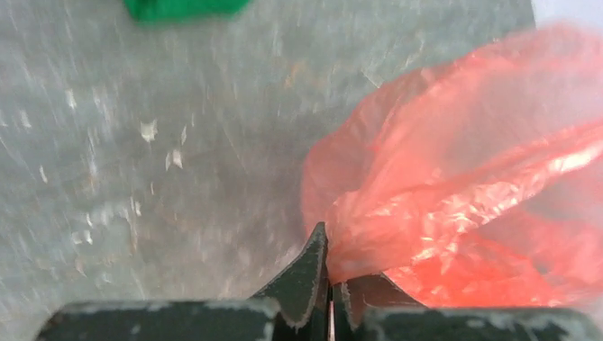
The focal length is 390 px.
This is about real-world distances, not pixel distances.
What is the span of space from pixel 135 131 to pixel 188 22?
0.306ft

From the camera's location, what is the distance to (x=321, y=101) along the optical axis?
1.142 feet

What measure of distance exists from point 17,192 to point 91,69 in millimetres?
85

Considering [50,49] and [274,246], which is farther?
[274,246]

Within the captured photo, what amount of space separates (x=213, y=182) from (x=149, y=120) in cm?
5.9

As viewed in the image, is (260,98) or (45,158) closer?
(45,158)

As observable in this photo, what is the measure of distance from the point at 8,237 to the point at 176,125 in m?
0.114

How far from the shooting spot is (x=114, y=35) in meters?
0.269

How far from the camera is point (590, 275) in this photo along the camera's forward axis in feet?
0.790

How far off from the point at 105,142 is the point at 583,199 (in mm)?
321

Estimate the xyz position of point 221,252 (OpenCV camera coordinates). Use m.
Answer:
(-0.056, 0.059, 0.281)

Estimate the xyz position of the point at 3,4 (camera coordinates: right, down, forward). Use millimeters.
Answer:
(-170, -95, 242)

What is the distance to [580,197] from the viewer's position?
0.252 meters

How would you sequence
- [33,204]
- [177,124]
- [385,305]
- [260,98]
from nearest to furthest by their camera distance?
1. [385,305]
2. [33,204]
3. [177,124]
4. [260,98]

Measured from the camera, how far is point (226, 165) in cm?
29.4

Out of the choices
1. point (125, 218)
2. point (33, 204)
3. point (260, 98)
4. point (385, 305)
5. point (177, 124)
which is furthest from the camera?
point (260, 98)

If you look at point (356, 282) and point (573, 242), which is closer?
point (356, 282)

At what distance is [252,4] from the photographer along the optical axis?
12.92 inches

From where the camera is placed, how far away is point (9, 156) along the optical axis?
231 millimetres

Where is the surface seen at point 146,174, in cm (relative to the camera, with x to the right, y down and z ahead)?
(-10.1, 0.3, 26.5)

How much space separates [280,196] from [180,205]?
7.7cm

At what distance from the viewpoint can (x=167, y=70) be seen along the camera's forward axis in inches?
11.15

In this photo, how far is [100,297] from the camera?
9.47 inches
